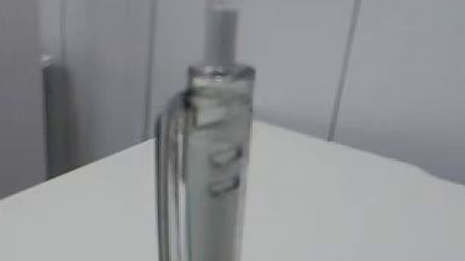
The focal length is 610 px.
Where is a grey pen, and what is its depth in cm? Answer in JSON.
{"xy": [206, 121], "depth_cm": 9.6}
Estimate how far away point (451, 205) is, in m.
0.904
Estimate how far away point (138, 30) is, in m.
1.320
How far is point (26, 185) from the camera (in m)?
1.532
